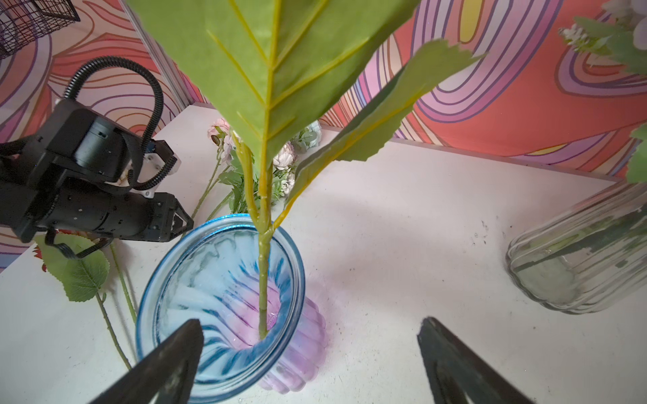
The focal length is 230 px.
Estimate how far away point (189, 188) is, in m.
0.503
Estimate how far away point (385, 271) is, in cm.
34.7
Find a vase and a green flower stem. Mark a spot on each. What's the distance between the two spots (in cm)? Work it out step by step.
Vase: at (203, 283), depth ~ 16.5 cm
Green flower stem: at (99, 302), depth ~ 35.8 cm
Difference in the image plane ~ 27.2 cm
Depth difference = 35.8 - 16.5 = 19.3 cm
Straight-line distance = sqrt(difference in the image plane**2 + depth difference**2) = sqrt(27.2**2 + 19.3**2) = 33.4 cm
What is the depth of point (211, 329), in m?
0.160
